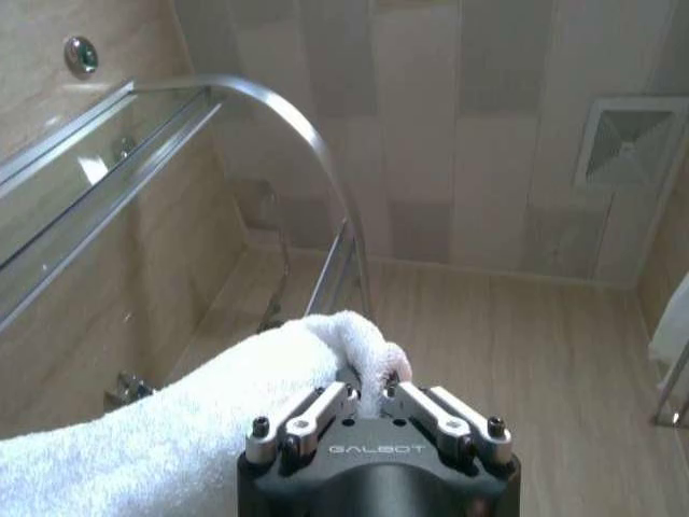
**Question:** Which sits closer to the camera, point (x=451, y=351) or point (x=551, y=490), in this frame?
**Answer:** point (x=551, y=490)

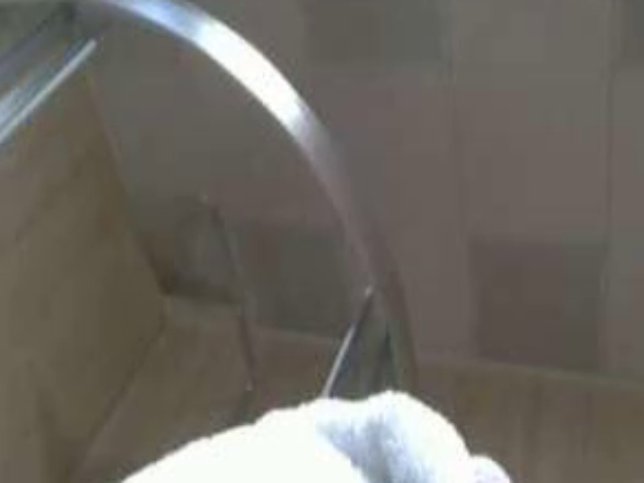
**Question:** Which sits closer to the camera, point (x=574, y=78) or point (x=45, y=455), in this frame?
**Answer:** point (x=574, y=78)

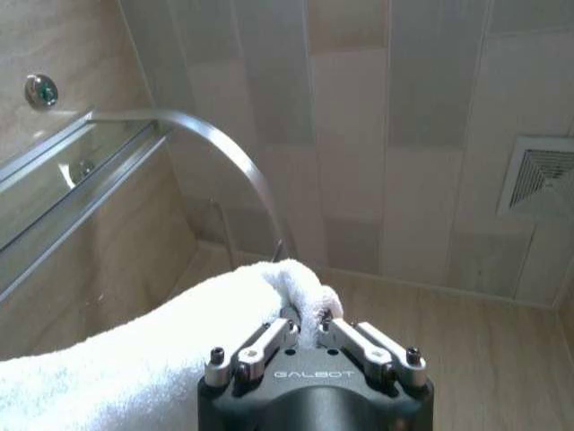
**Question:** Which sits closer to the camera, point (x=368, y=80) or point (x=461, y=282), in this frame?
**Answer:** point (x=368, y=80)

